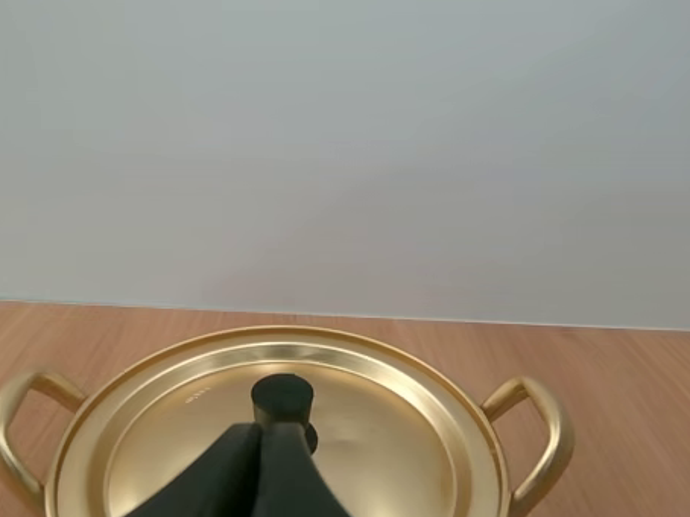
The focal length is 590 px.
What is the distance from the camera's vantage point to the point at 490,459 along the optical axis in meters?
0.224

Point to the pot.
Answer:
(535, 437)

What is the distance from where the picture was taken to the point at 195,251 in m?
0.418

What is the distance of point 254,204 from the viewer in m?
0.405

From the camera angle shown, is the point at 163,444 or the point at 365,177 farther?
the point at 365,177

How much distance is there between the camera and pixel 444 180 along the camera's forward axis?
1.320ft

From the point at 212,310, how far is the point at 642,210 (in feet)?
1.031

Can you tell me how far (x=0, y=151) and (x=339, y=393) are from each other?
284 mm

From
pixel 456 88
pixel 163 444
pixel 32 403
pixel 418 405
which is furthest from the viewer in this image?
pixel 456 88

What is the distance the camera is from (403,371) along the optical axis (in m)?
0.270

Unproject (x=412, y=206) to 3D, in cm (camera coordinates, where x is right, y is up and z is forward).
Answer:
(4.6, 3.5, 40.9)

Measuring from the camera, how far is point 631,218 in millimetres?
418

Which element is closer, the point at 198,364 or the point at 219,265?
the point at 198,364

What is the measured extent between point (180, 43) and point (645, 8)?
27.6cm

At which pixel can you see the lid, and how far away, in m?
[380,444], 0.236 m

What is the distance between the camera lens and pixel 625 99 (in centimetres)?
38.3

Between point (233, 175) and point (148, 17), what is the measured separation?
105mm

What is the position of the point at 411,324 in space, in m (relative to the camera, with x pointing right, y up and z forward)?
(0.049, -0.050, 0.442)

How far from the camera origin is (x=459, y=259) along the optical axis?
16.85 inches
